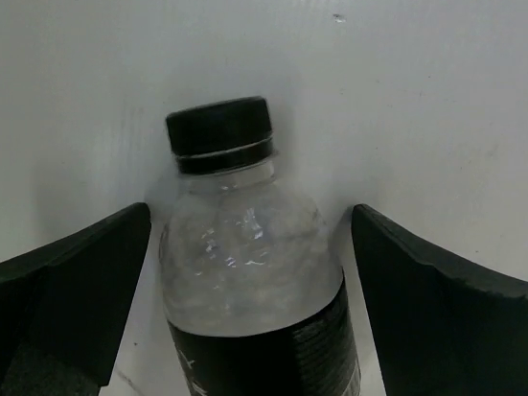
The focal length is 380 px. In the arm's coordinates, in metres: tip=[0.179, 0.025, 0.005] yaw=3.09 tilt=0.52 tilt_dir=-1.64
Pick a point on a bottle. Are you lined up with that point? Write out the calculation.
Bottle: pixel (256, 300)
Going straight down, the gripper lands at: (248, 211)
Error right in the picture ≈ 0.004 m
Error up in the picture ≈ -0.004 m
Picture right, in the arm's axes = (cos(yaw), sin(yaw)) = (cos(3.09), sin(3.09)) = (-0.999, 0.052)
Picture up, in the arm's axes = (-sin(yaw), cos(yaw)) = (-0.052, -0.999)
Move = error right · picture right + error up · picture up = 0.004 · (-0.999, 0.052) + (-0.004) · (-0.052, -0.999) = (-0.004, 0.004) m
Goal = tip + move = (0.179, 0.025) + (-0.004, 0.004) = (0.175, 0.029) m
Distance to move = √((-0.004)² + 0.004²) = 0.006 m
Lined up (within 0.02 m)? 0.006 < 0.02, so yes
